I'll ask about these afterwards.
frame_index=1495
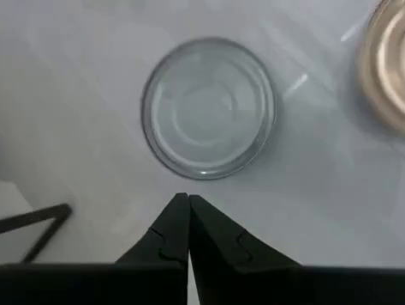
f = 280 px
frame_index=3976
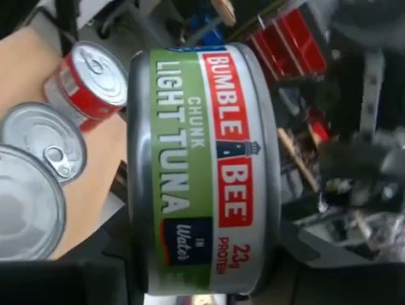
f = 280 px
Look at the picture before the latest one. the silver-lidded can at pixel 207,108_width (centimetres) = 9
